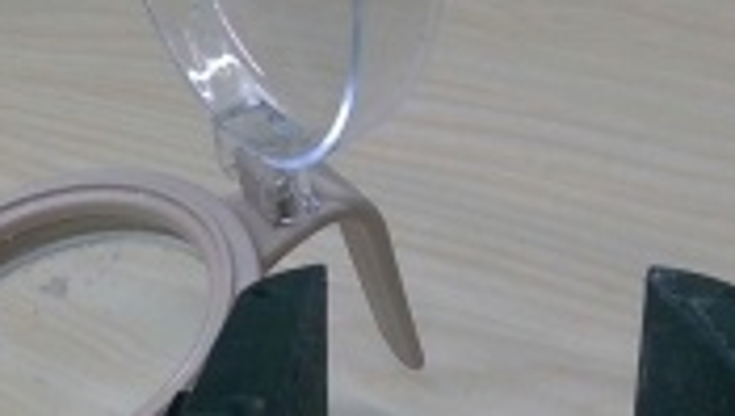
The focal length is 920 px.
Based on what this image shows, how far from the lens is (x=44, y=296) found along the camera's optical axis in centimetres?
18.2

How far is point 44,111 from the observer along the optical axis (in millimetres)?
381

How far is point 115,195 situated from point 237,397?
4.69 inches

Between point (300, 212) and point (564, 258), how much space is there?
0.414 feet

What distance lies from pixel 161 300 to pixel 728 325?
11.8 centimetres

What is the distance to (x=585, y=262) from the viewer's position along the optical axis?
27.5 cm

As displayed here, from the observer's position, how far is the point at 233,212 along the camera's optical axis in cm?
17.7

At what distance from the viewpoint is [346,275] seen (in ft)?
0.940

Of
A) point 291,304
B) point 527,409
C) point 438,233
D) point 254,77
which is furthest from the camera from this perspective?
point 438,233

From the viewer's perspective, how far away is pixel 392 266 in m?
0.202

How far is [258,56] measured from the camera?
0.565 feet

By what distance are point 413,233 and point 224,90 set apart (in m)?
0.132

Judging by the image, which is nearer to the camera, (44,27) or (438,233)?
(438,233)

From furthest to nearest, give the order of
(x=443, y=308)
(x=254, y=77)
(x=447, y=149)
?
(x=447, y=149)
(x=443, y=308)
(x=254, y=77)

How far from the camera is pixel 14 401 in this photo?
6.42 inches

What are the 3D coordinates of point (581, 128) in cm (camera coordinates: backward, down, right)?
(-32.2, -2.8, 7.6)

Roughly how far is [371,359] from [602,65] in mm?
157

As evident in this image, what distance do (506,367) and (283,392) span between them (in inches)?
7.25

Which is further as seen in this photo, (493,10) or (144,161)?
(493,10)

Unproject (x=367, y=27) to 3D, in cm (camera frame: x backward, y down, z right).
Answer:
(-12.1, -2.3, 0.0)

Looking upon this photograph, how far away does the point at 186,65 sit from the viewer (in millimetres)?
176

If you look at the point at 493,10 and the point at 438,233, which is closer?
the point at 438,233

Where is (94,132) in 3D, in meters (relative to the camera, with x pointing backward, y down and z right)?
(-0.364, -0.029, -0.106)
